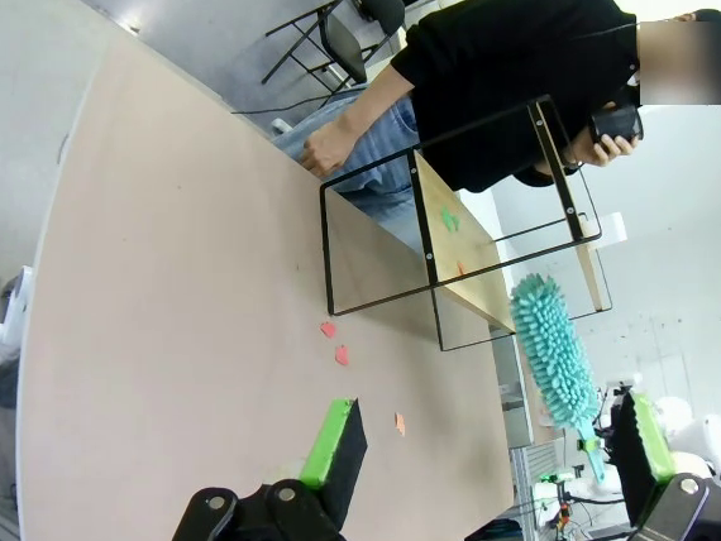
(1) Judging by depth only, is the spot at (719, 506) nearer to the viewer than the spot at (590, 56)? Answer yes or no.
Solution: Yes.
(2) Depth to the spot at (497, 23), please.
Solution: 76.1 centimetres.
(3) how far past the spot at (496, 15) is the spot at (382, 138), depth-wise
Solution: 20.4 centimetres.
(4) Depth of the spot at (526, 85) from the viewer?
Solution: 81.7 centimetres.
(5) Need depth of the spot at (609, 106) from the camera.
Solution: 80.6 centimetres.
